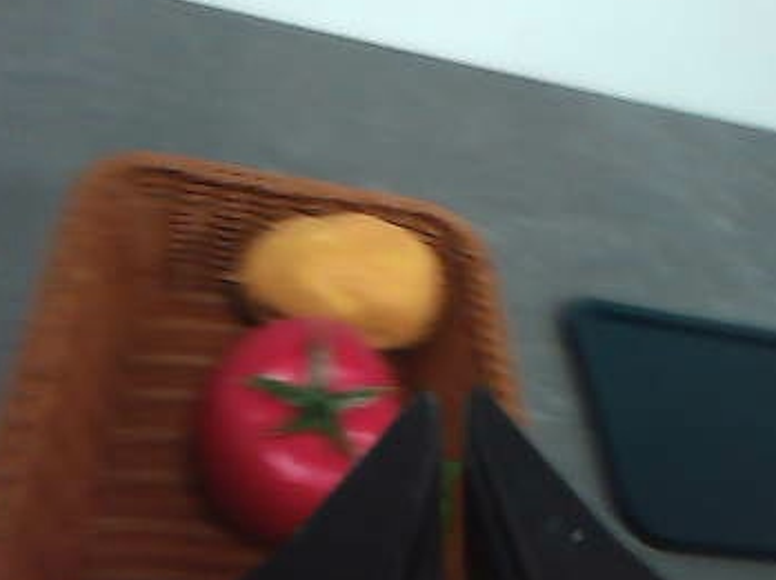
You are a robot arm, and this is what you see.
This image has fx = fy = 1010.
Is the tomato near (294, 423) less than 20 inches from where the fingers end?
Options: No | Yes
Yes
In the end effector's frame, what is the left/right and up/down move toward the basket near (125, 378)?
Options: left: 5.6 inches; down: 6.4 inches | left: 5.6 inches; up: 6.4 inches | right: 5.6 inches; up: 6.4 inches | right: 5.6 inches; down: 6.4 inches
left: 5.6 inches; down: 6.4 inches
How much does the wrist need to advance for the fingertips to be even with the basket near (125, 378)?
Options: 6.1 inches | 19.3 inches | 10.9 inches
10.9 inches
